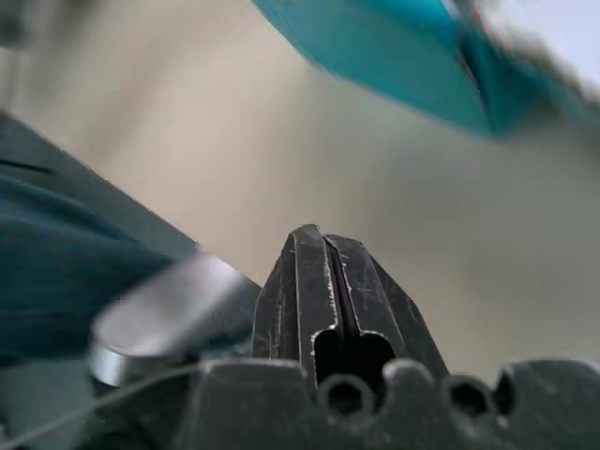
> what is distance of the spot at pixel [342, 365] to the camera
(Unit: cm) Tell me briefly.
The spot at pixel [342, 365] sits about 6.3 cm away.
> Give an estimate of the distance between the spot at pixel [342, 365] and the spot at pixel [352, 330]. (Unit: cm) Tell me briefly.
Looks like 0.7 cm.
> Compare the spot at pixel [158, 322] with the spot at pixel [306, 248]: which one is closer to the camera? Tell me briefly.
The spot at pixel [306, 248] is the nearer one.
> At what distance from the camera does the spot at pixel [365, 258] appear, in cm? Tell me briefly.
7.5 cm, roughly.
> Which of the spot at pixel [136, 344] and the spot at pixel [352, 330] is at the greater distance from the camera? Tell me briefly.
The spot at pixel [136, 344] is further.
> The spot at pixel [518, 366] is how far from the camera, in cm? Tell me briefly.
The spot at pixel [518, 366] sits about 5.3 cm away.
